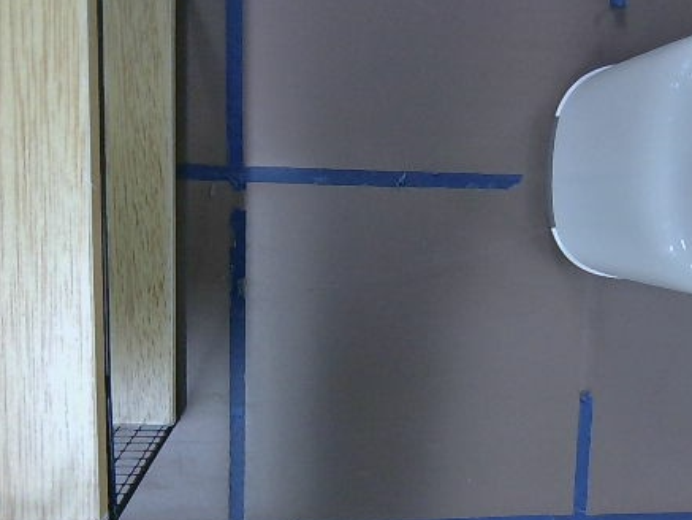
(1) Looking at this photo, what's the depth of pixel column 254, row 302? Round it. Tell me briefly.
Solution: Approximately 49 cm.
(2) From this vantage point, how far off is pixel column 643, row 346? Round it. Tell me briefly.
Solution: 50 cm from the camera.
(3) Estimate how far from the lens pixel column 501, row 300 is. Round it. Tell me briefly.
Solution: Its depth is about 49 cm.
(4) Less than 90 cm from the camera: is that where pixel column 333, row 8 is? (yes/no)
Solution: Yes.
(5) distance from camera to pixel column 585, row 381? Round it. Tell me briefly.
Solution: Estimated at 50 cm.
(6) How distant is pixel column 254, row 302 from pixel column 643, row 346? Round it. Tell me briefly.
Solution: Looks like 27 cm.
(7) What's the depth of pixel column 220, row 424 in this frame? Round it. Tell me briefly.
Solution: Looks like 49 cm.
(8) Say the depth of pixel column 526, row 214. Round it. Tell me briefly.
Solution: I'd estimate 49 cm.
